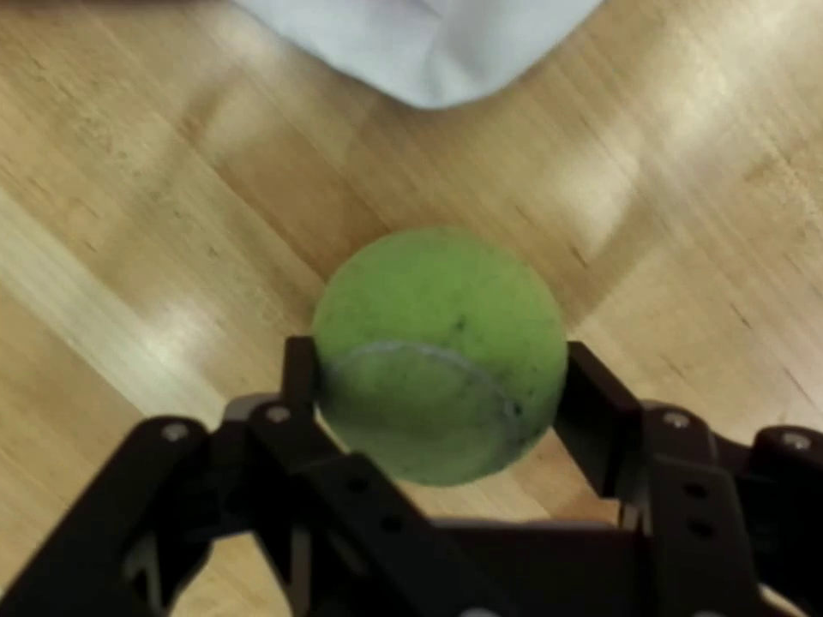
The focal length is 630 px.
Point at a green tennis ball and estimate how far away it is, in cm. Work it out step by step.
Location: (436, 320)
Edge pixels: (323, 369), (566, 343)
Size in the image = √((566 - 323)² + (369 - 343)²) = 244 px
Real size ≈ 5.4 cm
Depth = focal length · real size / size in the image = 630 · 5.4 / 244 = 13.9 cm
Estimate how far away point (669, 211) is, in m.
0.18
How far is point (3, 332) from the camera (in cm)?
21.2
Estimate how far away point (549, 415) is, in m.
0.14
